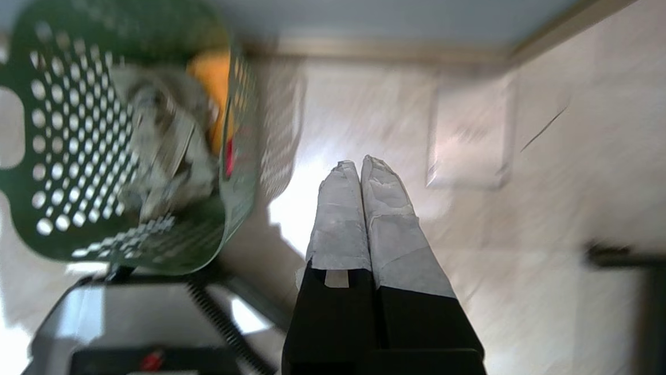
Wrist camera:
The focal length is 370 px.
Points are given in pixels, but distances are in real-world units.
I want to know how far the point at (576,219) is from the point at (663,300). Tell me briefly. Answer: 22 cm or so.
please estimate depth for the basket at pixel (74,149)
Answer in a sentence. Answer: The depth is 60 cm.
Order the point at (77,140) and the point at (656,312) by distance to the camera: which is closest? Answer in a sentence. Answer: The point at (77,140) is nearer.
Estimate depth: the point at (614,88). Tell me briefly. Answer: Maybe 79 cm.
